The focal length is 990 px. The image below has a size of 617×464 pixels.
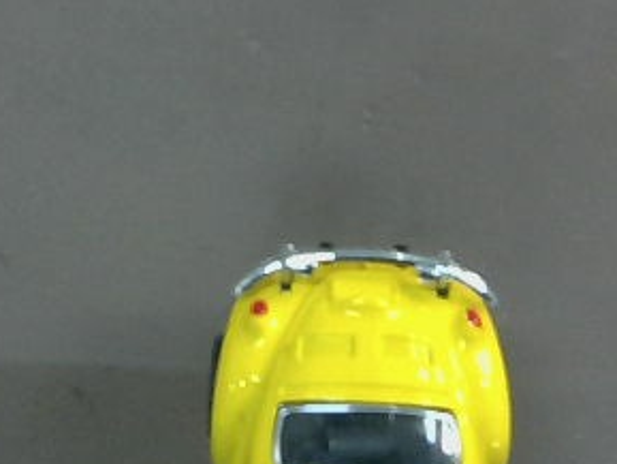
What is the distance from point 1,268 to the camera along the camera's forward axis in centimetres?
19.0

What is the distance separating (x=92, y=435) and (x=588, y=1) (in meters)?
0.127

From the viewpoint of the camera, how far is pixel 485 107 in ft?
0.613

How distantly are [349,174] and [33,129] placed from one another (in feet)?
0.198

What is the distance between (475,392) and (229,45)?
0.079m

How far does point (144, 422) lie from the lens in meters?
0.198

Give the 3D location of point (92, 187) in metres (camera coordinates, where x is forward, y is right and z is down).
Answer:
(0.187, -0.041, -0.009)

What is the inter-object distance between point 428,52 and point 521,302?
0.052 meters

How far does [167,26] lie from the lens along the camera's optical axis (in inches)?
7.15

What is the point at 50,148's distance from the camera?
0.186m

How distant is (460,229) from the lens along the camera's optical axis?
0.192 metres

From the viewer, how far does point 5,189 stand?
18.7 centimetres

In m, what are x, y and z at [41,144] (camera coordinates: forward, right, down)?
(0.185, -0.051, -0.017)

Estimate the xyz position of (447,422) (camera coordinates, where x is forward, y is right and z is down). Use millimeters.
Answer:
(141, 19, 27)

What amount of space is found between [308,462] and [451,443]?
20 mm

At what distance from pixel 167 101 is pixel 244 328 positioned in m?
0.054

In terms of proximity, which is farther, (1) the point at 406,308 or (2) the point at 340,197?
(2) the point at 340,197

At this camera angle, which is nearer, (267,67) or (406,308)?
(406,308)

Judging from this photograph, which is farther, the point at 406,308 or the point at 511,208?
the point at 511,208

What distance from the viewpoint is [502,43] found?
0.184 m

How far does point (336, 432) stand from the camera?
0.139 meters
